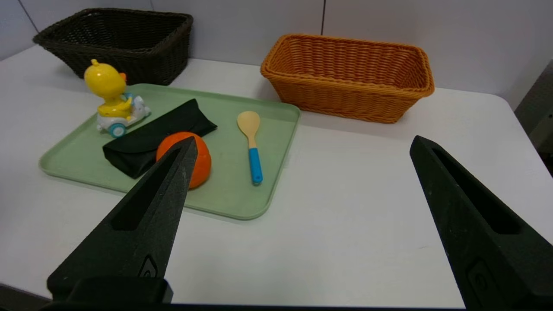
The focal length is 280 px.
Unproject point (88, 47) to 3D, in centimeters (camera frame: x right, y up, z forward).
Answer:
(-36.4, 21.0, 53.3)

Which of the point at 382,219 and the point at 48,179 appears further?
the point at 48,179

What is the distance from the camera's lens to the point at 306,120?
527mm

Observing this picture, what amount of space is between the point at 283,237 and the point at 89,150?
1.190ft

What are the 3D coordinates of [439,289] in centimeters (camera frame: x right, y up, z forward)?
(17.8, -14.6, 30.8)

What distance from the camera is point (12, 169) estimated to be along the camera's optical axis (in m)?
0.441

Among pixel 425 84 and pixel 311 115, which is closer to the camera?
pixel 425 84

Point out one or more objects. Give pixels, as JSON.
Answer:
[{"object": "orange", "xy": [199, 158]}]

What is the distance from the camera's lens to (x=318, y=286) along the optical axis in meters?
0.312

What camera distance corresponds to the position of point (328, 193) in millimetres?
403

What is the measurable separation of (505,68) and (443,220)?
2.096 feet

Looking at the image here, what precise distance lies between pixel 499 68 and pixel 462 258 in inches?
25.46

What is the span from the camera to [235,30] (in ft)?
2.108

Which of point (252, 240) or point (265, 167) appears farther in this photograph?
point (265, 167)

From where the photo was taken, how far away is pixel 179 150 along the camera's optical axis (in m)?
0.105

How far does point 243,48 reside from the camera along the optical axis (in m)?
0.668

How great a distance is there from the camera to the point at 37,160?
0.455 meters

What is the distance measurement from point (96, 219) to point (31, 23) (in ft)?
2.453
